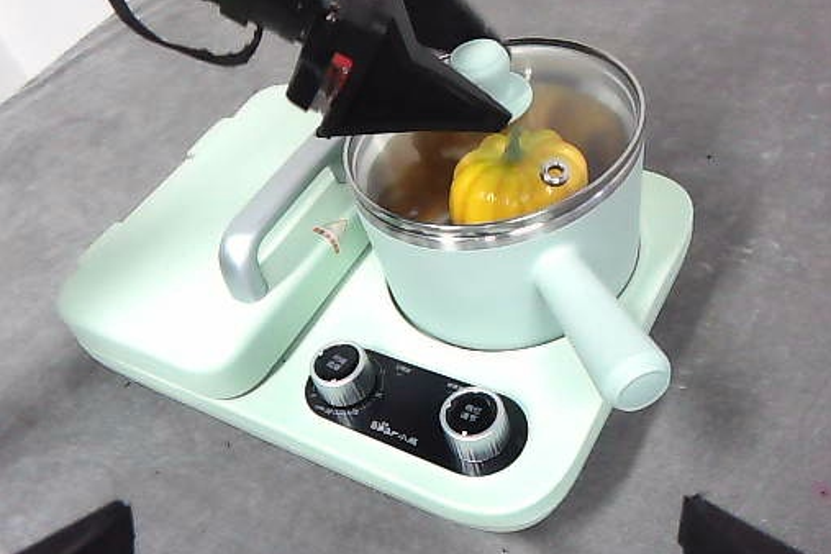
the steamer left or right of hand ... Right.
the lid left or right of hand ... Right.
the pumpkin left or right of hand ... Right.
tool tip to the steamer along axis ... 24.7 centimetres.
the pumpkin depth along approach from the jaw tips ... 31.7 centimetres.
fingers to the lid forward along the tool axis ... 30.7 centimetres.
